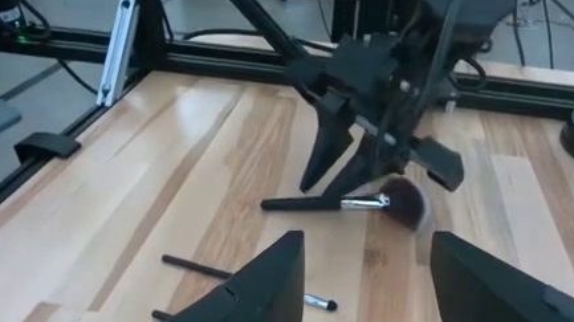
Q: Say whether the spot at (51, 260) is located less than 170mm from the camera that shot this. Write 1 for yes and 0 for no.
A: 0
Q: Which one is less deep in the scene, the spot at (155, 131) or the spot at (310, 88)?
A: spot at (310, 88)
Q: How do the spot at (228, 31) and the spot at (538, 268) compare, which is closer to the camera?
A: spot at (538, 268)
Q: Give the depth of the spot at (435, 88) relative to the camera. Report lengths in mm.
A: 304
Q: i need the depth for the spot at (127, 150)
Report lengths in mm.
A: 463
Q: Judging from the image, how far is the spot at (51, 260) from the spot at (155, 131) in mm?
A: 188
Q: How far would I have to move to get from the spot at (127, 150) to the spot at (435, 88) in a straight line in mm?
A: 317
